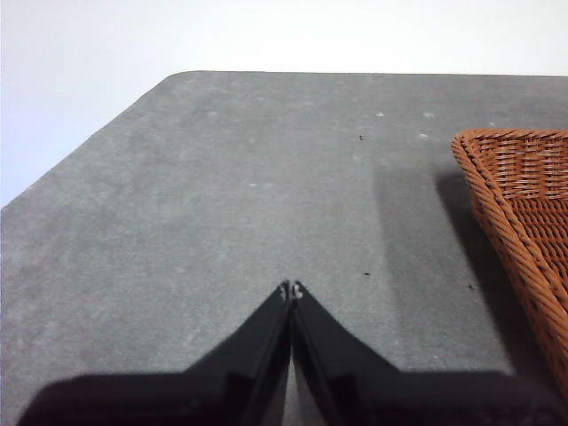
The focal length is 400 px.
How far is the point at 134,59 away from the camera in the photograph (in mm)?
727

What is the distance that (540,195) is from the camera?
359mm

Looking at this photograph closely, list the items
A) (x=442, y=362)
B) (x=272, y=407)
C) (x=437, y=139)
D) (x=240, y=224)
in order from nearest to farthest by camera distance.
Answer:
(x=272, y=407) < (x=442, y=362) < (x=240, y=224) < (x=437, y=139)

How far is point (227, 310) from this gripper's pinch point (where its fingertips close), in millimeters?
154

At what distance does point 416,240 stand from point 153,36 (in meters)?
0.610

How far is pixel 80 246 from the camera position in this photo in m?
0.332

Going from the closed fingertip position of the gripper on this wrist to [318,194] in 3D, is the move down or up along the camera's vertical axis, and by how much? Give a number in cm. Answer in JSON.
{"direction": "up", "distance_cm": 4.5}

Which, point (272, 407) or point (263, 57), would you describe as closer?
point (272, 407)

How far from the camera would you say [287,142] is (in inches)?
19.30

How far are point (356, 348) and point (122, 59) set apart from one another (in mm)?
777

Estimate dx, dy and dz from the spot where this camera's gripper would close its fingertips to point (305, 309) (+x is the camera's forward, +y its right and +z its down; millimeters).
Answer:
(-24, 4, -1)

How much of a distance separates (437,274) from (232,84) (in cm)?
51.3

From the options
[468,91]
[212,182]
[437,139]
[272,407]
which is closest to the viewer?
[272,407]

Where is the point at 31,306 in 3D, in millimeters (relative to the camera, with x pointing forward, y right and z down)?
(279, -179, 64)

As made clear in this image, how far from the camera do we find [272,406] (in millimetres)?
94

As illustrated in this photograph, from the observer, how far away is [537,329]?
0.794 ft

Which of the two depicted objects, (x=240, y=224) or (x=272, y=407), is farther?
(x=240, y=224)

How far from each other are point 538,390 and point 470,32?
2.454 feet

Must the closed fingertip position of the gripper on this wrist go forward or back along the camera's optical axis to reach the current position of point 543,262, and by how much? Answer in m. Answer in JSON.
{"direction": "forward", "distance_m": 0.084}

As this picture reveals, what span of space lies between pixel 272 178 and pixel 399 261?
0.165 m

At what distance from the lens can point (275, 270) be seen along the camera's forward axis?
307 mm

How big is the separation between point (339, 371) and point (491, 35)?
752mm

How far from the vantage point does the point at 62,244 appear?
1.096ft

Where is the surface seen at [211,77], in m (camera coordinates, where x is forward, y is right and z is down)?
(0.725, -0.142, -0.244)

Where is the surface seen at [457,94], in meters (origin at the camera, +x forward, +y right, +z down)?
(0.618, 0.254, -0.182)

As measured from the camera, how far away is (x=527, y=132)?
0.353 metres

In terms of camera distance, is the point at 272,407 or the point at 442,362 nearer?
the point at 272,407
